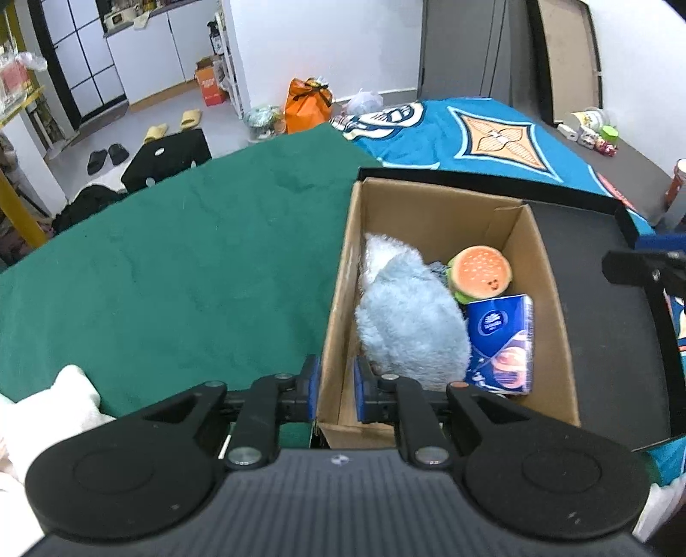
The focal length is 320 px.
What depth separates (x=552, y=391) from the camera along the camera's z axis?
0.165m

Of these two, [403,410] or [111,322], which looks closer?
[403,410]

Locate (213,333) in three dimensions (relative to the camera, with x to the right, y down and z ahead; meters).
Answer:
(-0.125, 0.048, 0.301)

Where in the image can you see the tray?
(600, 300)

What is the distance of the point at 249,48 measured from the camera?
101.3 centimetres

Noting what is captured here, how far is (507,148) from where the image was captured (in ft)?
1.496

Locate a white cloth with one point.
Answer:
[56, 407]

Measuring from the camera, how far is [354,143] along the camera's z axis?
1.557 feet

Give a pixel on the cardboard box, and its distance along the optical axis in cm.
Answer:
(553, 309), 18.0 cm

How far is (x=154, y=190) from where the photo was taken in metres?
0.446

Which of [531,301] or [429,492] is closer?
[429,492]

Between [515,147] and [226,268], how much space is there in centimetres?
50.2

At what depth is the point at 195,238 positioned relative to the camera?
0.379 meters

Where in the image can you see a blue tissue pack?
[502,343]

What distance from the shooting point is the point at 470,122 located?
506 mm

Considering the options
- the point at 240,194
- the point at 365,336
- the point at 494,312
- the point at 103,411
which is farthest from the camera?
the point at 240,194

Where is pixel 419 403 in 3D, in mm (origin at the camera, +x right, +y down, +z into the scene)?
(23, 33, 83)

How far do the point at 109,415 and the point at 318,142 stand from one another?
0.481m

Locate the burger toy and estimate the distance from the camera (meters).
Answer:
(480,277), 0.243 meters

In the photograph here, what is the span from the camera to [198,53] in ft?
5.679

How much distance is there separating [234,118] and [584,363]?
5.869ft

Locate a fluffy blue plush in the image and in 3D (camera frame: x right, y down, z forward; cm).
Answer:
[407,317], at (4.3, 2.0, 19.3)

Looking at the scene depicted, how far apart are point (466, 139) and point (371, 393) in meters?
0.514
